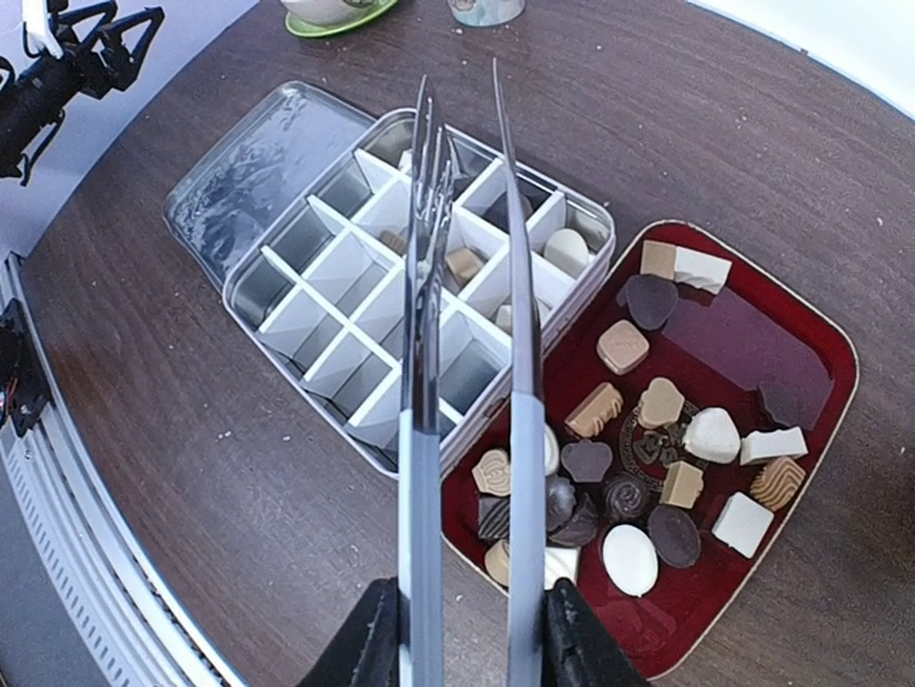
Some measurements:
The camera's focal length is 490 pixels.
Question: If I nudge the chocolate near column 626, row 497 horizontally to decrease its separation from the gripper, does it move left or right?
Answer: left

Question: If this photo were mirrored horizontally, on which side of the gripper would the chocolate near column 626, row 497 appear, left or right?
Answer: left

